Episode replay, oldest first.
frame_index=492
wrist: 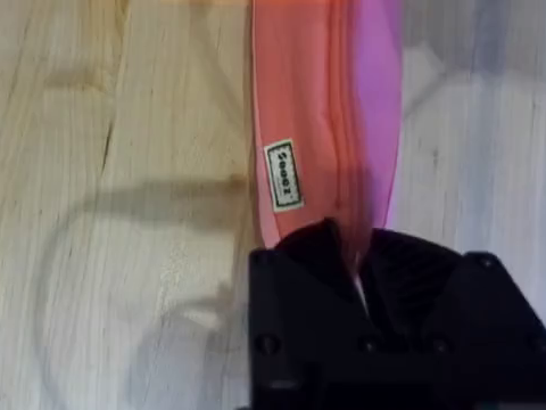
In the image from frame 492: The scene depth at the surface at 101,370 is 24.1 centimetres.
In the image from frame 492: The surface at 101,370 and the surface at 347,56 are 22.0 centimetres apart.
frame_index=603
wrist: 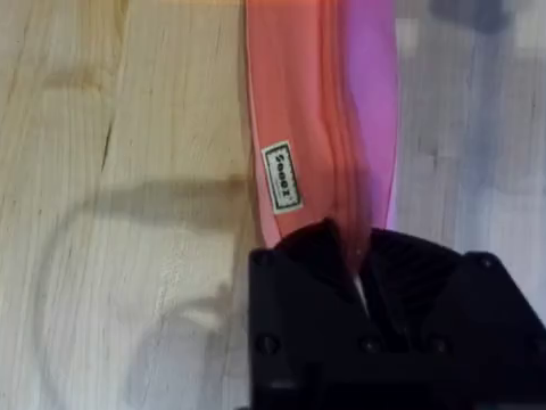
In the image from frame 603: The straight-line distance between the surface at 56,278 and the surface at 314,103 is 18.3 centimetres.
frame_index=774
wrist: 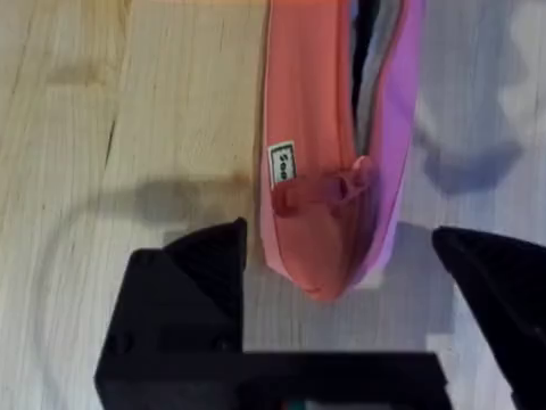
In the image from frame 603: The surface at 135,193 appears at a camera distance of 25.4 centimetres.
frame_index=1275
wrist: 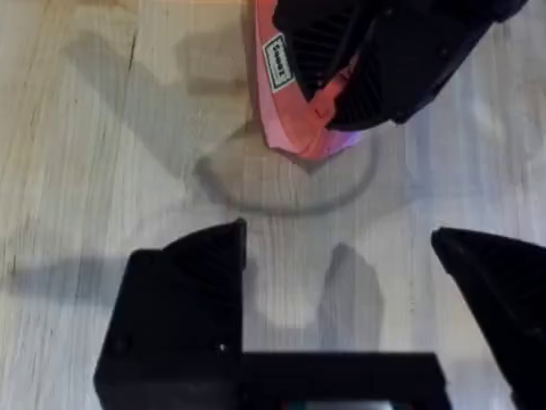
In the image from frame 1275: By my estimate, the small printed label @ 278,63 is 29.2 centimetres from the camera.
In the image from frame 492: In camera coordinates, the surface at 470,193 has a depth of 27.5 centimetres.
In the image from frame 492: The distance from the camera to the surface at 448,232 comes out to 27.1 centimetres.
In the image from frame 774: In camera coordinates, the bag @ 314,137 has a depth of 18.7 centimetres.
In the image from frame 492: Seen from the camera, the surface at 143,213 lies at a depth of 25.3 centimetres.
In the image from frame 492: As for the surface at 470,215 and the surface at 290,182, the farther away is the surface at 470,215.
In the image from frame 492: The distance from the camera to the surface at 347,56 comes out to 19.0 centimetres.
